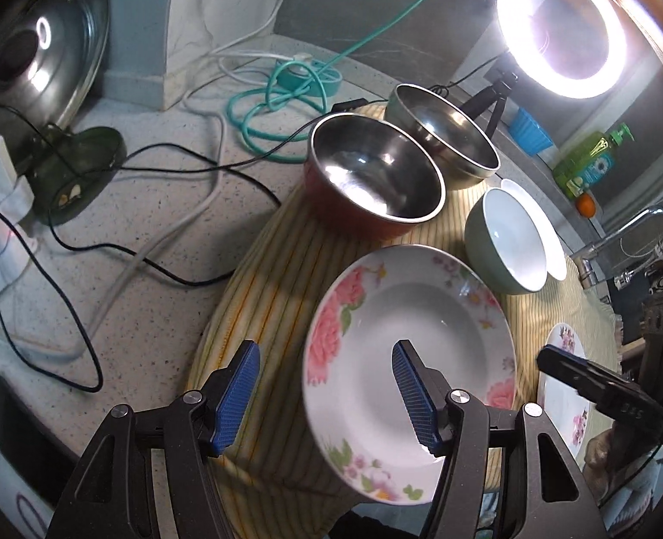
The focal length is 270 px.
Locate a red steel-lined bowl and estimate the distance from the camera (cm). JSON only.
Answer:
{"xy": [375, 179], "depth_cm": 22.1}

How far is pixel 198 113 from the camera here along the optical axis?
260 mm

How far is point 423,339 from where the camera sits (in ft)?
0.628

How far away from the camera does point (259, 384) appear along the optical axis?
14.3cm

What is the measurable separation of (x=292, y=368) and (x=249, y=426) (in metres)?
0.045

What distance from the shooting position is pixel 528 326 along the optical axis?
250mm

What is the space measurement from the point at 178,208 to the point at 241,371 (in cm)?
17.4

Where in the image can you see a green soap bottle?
(591,161)

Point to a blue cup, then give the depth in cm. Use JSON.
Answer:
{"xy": [530, 133], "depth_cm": 38.5}

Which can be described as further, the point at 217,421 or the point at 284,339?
the point at 284,339

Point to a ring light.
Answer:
(565,36)

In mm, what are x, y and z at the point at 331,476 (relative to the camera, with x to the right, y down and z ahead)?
(1, 132, 132)

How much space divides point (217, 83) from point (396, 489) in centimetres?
49.8

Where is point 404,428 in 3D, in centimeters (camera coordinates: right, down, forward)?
(5.2, 11.1, 15.8)

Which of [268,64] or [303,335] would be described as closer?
[303,335]

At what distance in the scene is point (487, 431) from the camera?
55 mm

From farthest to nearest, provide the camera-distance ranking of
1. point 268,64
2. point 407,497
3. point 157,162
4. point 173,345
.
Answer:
point 268,64 > point 157,162 > point 173,345 > point 407,497

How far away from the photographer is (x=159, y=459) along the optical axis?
0.375 ft

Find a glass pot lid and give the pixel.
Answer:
(51,62)

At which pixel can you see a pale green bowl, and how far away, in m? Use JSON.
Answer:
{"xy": [509, 235], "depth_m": 0.246}

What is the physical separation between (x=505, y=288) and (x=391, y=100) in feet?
0.697

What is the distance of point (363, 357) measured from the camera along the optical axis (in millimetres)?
172

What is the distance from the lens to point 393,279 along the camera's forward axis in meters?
0.177
